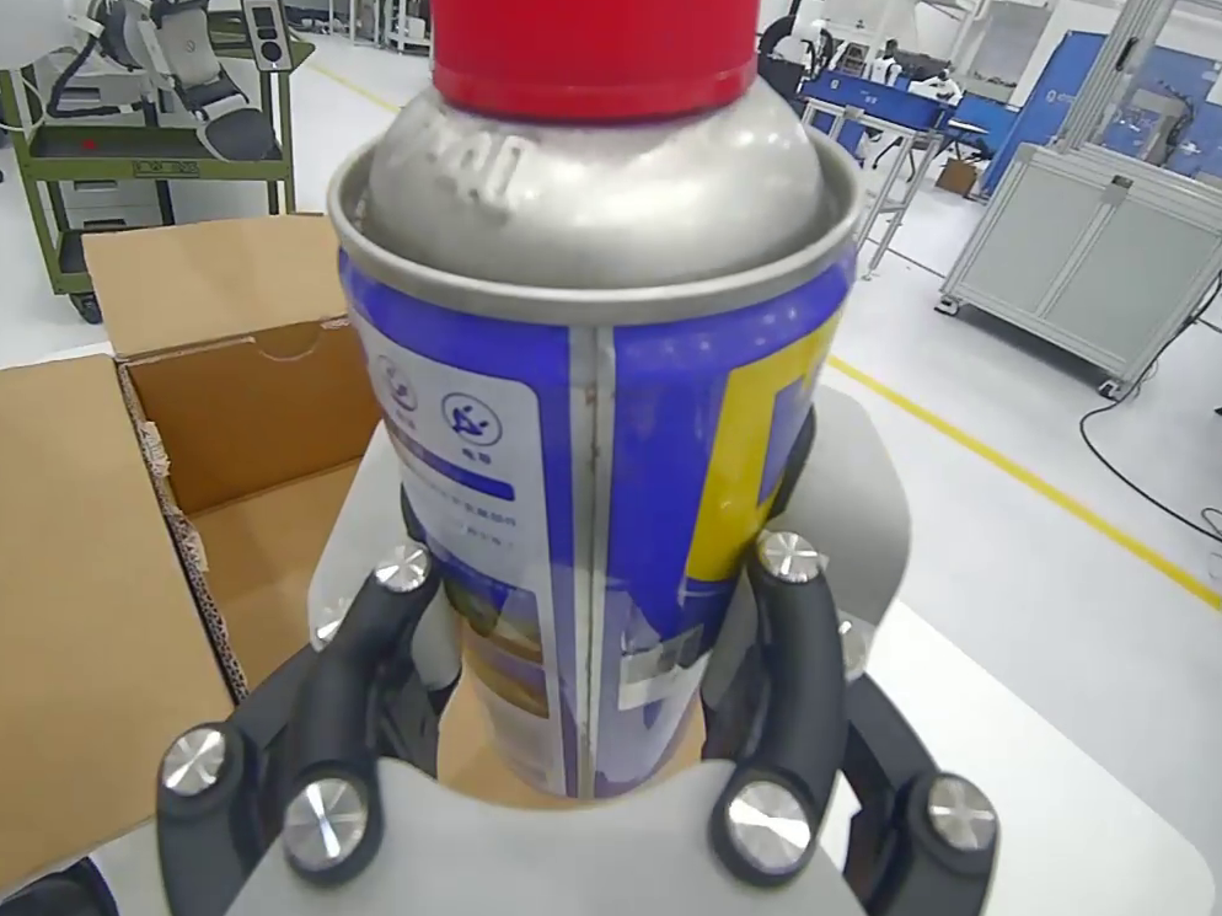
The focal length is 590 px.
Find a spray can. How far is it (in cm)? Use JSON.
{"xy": [598, 247], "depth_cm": 5.5}
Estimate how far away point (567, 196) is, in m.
0.055
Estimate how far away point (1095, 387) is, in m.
2.532
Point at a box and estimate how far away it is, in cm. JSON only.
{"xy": [95, 545], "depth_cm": 25.9}
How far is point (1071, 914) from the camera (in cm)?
34.1
